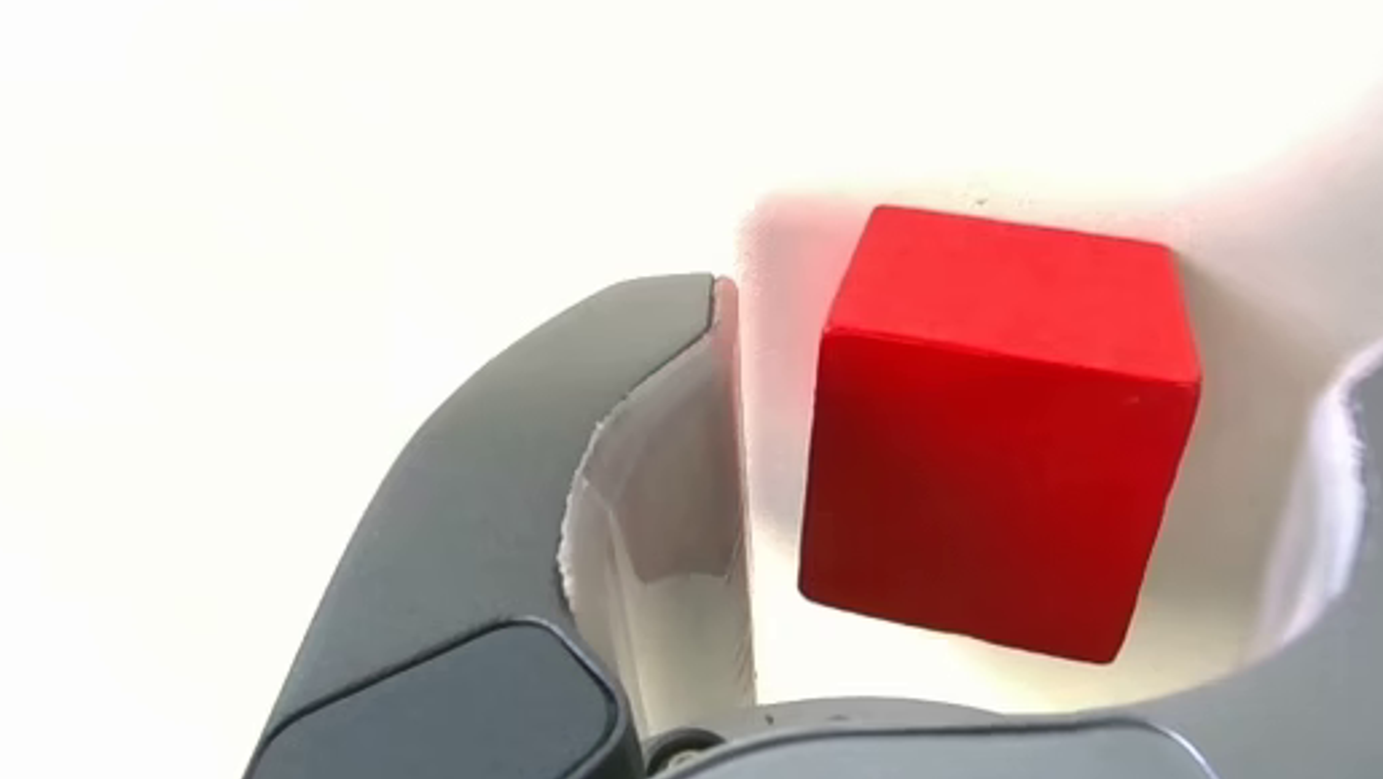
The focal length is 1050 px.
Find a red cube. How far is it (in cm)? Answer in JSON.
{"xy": [1003, 439], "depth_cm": 11.5}
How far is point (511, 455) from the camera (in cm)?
8.9
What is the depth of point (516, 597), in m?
0.076
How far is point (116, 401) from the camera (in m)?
0.207
